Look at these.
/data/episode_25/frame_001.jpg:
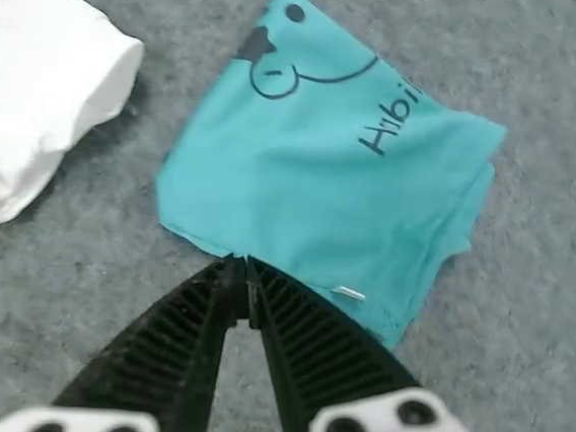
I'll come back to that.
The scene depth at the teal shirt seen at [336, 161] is 245 mm.
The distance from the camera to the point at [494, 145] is 259 mm.
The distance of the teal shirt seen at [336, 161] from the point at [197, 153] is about 73 mm.
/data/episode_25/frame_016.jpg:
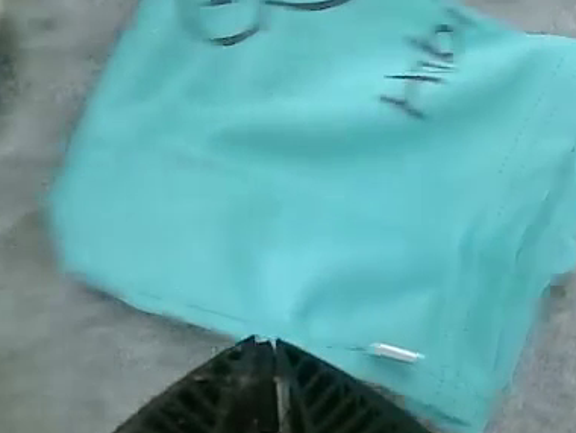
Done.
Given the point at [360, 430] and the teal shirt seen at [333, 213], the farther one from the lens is the teal shirt seen at [333, 213].
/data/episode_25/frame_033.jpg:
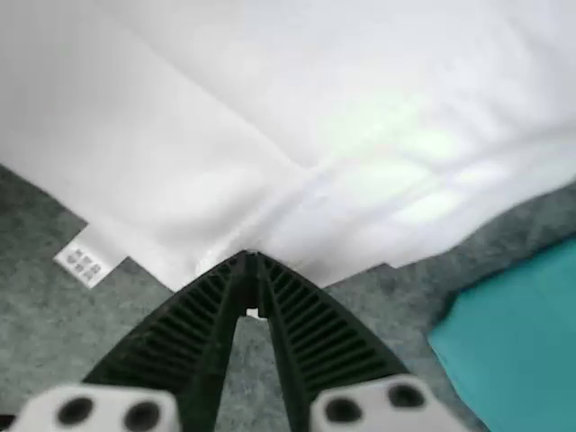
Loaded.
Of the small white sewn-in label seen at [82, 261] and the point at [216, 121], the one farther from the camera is the small white sewn-in label seen at [82, 261].
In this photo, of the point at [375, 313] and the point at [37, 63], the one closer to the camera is the point at [37, 63].
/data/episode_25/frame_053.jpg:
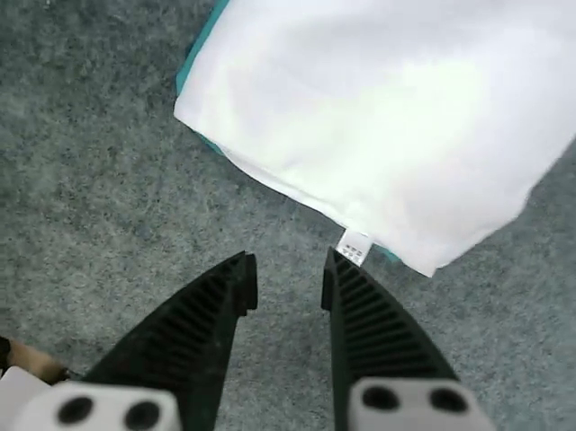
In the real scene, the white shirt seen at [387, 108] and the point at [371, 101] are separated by 8 mm, point to point.
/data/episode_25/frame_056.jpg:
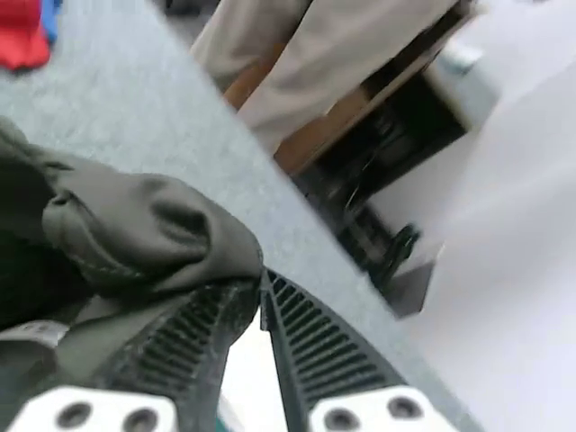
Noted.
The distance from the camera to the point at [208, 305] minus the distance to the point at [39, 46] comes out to -336 mm.
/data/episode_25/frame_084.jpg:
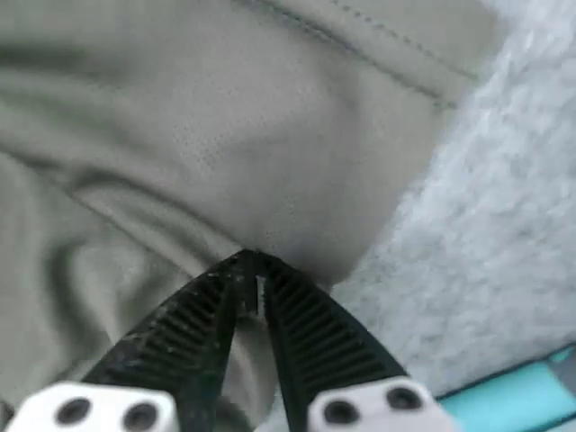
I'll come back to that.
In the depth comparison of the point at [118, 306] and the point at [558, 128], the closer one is the point at [558, 128].
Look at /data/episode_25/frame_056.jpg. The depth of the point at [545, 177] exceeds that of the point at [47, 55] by 761 mm.
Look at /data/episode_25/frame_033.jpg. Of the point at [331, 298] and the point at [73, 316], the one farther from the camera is the point at [73, 316].
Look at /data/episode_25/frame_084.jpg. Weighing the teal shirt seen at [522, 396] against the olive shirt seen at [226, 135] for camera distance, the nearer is the olive shirt.
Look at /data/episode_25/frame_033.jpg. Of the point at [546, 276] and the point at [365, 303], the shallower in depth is the point at [546, 276].
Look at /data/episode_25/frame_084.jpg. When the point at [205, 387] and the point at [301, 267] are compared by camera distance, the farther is the point at [301, 267].
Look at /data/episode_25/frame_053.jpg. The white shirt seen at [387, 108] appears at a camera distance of 183 mm.
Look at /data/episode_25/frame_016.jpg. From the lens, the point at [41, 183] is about 216 mm away.
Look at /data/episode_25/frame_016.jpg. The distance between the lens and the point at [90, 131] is 212 mm.
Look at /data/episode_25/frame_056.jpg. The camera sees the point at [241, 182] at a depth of 566 mm.
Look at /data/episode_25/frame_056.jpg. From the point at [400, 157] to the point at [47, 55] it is 1291 mm.
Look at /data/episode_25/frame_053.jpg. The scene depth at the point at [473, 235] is 200 mm.
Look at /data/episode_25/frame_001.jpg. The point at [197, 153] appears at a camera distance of 229 mm.
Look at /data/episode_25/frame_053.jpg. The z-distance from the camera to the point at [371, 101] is 182 mm.
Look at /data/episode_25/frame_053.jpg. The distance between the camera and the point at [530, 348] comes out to 296 mm.
